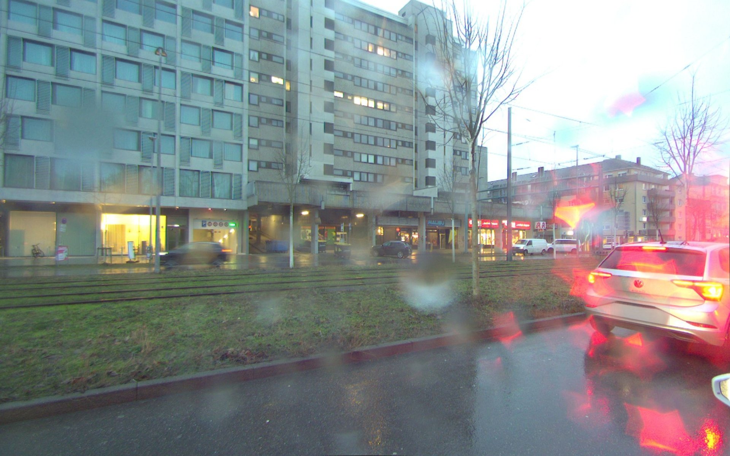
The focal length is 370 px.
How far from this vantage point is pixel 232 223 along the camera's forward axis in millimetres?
37874

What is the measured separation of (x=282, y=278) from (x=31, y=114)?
100 ft

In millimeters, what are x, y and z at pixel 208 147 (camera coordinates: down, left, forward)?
(-7442, 14803, 34705)

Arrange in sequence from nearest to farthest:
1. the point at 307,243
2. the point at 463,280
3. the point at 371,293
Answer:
the point at 371,293, the point at 463,280, the point at 307,243

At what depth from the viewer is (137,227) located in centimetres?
3347

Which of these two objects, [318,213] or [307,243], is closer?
[318,213]

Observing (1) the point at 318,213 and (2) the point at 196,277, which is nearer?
(2) the point at 196,277

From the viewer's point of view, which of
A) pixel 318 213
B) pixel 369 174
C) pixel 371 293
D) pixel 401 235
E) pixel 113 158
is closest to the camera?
pixel 371 293

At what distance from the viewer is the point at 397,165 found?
59943 mm

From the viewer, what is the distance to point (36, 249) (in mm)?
28797

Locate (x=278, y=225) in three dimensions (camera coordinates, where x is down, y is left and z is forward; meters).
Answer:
(-0.63, 12.10, 50.89)

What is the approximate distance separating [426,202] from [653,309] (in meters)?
41.6

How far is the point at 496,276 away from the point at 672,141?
7.58 m

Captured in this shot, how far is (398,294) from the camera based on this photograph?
8376mm

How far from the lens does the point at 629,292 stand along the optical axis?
5.08 meters

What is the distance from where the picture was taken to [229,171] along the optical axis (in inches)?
1404

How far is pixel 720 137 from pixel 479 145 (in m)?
10.2

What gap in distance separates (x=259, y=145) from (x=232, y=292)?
4354 cm

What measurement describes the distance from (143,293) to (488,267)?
1265 cm

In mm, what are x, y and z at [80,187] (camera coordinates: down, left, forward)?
(-3293, 22854, 29798)

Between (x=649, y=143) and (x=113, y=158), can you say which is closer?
(x=649, y=143)

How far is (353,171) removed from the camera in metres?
55.9

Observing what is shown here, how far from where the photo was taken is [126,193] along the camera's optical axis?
31.1m
